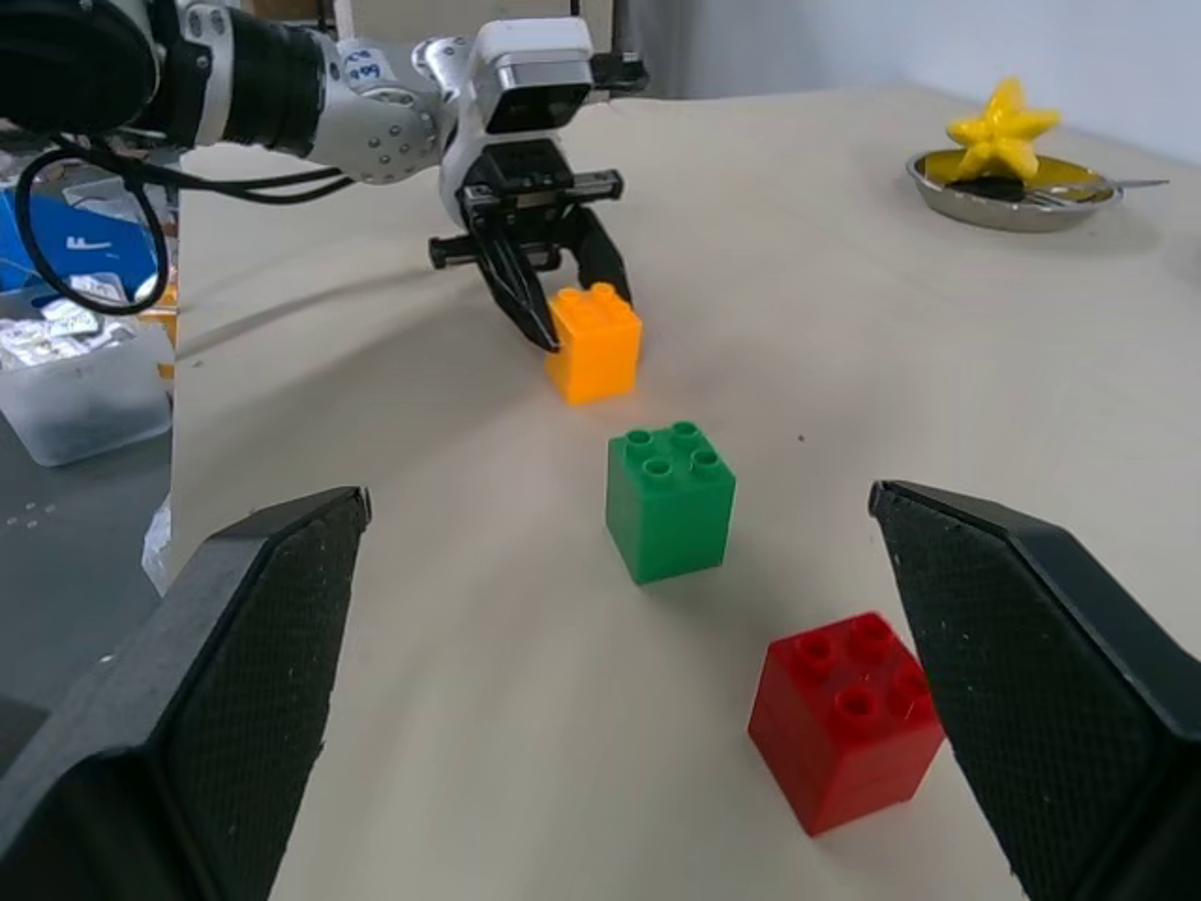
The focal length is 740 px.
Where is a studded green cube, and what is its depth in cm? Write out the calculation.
Position in the image: (668, 498)
Edges: (658, 430), (683, 572)
Size in pixels = sqrt((683 - 658)**2 + (572 - 430)**2) = 144 px
True size ~ 4.8 cm
Depth = focal length * true size / size in pixels = 740 * 4.8 / 144 = 24.7 cm
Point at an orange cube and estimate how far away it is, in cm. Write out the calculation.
Position in the image: (593, 366)
Edges: (593, 286), (593, 400)
Size in pixels = 400 - 286 = 114 px
True size ~ 5.1 cm
Depth = focal length * true size / size in pixels = 740 * 5.1 / 114 = 33.1 cm
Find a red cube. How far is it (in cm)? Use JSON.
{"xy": [845, 727], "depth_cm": 16.2}
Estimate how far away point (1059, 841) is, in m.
0.066
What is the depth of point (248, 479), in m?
0.285
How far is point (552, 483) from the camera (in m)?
0.283
